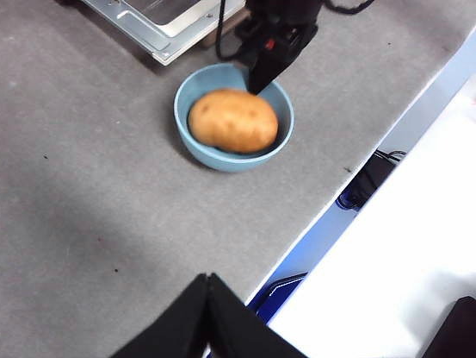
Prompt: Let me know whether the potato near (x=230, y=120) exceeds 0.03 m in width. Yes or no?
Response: yes

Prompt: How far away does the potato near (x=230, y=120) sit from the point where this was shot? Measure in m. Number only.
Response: 0.393

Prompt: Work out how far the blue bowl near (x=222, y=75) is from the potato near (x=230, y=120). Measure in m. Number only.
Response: 0.060

